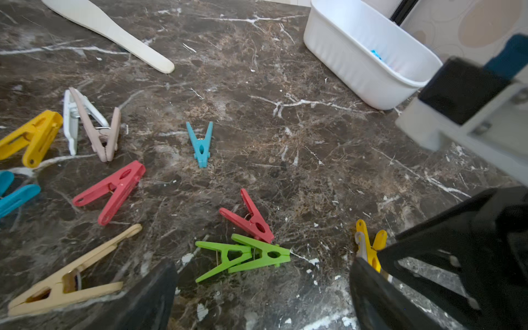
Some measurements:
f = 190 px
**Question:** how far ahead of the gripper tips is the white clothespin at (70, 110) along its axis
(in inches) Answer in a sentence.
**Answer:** The forward offset of the white clothespin at (70, 110) from the gripper's fingertips along the gripper's axis is 4.9 in.

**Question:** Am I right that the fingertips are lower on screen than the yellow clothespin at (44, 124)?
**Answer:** Yes.

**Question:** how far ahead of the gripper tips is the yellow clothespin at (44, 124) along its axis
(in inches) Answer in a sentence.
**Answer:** The forward offset of the yellow clothespin at (44, 124) from the gripper's fingertips along the gripper's axis is 4.2 in.

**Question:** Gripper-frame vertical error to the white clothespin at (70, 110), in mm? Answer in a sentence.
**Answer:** The up/down move of the end effector in its own frame that lines it up with the white clothespin at (70, 110) is 49 mm up.

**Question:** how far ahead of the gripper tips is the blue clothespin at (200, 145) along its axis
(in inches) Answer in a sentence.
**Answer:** The forward offset of the blue clothespin at (200, 145) from the gripper's fingertips along the gripper's axis is 5.0 in.

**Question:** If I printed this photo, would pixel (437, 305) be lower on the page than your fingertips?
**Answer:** Yes.

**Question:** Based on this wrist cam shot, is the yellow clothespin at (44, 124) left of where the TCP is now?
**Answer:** yes

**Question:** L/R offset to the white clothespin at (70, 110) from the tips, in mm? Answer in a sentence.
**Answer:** The left/right gap between the gripper fingers and the white clothespin at (70, 110) measures 190 mm to the left.

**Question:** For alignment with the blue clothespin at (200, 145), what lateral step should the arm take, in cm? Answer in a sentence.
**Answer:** Taken left-right from the claw, the blue clothespin at (200, 145) is located 6.6 cm to the left.

